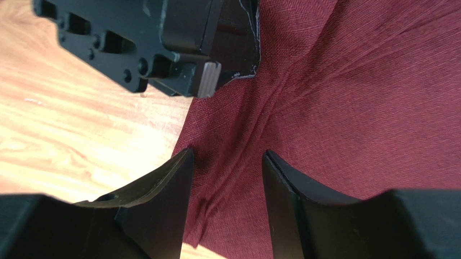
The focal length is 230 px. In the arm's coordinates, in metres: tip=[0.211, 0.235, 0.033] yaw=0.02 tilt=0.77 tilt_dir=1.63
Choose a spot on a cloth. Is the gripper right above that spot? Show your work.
Cloth: pixel (348, 103)
Where the gripper would land: (227, 151)
Offset right in the image ≈ 0.084 m
Offset up in the image ≈ 0.032 m
Image right, in the arm's axes = (cos(yaw), sin(yaw)) = (cos(0.02), sin(0.02)) = (1.000, 0.020)
Image up, in the arm's axes = (-sin(yaw), cos(yaw)) = (-0.020, 1.000)
Move = offset right × image right + offset up × image up = 0.084 × (1.000, 0.020) + 0.032 × (-0.020, 1.000) = (0.083, 0.034) m
Goal = tip + move = (0.211, 0.235) + (0.083, 0.034) = (0.294, 0.269) m
Length of the move = √(0.083² + 0.034²) = 0.090 m
Lined up (within 0.02 m)? 0.090 ≥ 0.02, so no
